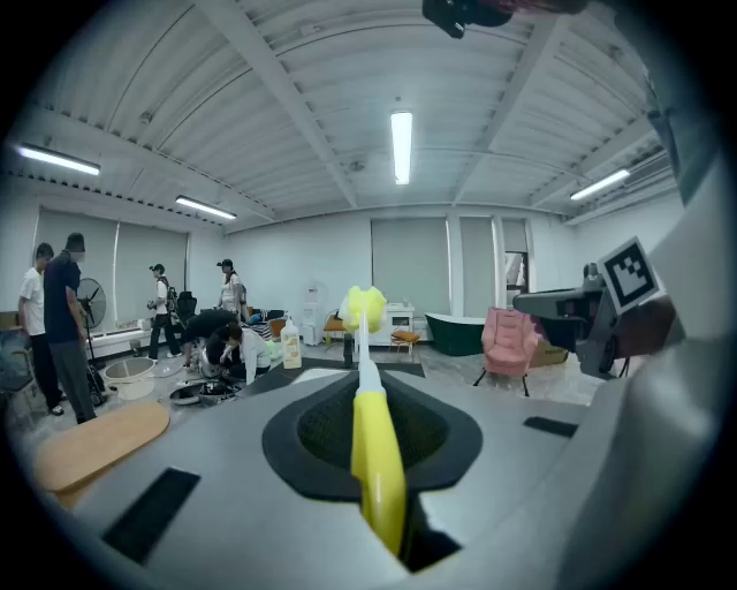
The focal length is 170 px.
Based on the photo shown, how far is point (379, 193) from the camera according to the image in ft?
9.836

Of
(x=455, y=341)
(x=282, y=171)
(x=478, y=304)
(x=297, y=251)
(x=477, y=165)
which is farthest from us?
(x=297, y=251)

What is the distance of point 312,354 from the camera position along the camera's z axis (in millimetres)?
2864

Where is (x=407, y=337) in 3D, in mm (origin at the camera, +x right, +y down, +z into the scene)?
(524, 614, 2152)

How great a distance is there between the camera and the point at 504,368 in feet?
4.910

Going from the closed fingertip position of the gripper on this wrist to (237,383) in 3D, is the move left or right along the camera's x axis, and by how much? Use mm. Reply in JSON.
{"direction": "left", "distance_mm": 1578}

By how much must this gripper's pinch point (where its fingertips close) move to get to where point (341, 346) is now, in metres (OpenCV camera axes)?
(-0.494, 1.056, 3.152)

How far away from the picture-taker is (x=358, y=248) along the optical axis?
3.432 metres

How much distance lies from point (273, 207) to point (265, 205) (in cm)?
18.6

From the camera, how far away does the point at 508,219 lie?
3062mm

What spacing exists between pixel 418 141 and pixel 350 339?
2.296 metres

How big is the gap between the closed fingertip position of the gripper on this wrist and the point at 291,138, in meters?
2.340

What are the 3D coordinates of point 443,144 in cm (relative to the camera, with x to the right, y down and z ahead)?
(95.8, -179.2, 166.2)

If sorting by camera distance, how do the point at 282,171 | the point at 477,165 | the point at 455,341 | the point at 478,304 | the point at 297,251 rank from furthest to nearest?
the point at 297,251 > the point at 478,304 > the point at 455,341 > the point at 282,171 > the point at 477,165

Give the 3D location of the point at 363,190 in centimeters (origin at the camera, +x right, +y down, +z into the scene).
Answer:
(-5.5, -179.2, 289.2)

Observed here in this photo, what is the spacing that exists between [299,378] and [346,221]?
3.219 metres

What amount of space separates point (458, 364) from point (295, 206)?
4146 mm

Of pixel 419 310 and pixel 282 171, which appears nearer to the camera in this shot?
pixel 282 171

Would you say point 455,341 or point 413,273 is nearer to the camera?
point 455,341

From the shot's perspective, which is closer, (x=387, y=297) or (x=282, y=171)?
(x=282, y=171)

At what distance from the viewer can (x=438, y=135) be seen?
1.524 m

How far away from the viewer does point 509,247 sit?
10.179 ft

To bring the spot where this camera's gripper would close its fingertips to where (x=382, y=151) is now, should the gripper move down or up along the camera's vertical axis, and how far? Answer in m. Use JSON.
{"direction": "up", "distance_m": 1.811}

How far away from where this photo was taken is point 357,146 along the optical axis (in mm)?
1764

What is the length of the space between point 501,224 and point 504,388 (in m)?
3.191

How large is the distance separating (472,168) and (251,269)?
4.760 m

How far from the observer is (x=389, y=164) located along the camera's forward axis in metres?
2.092
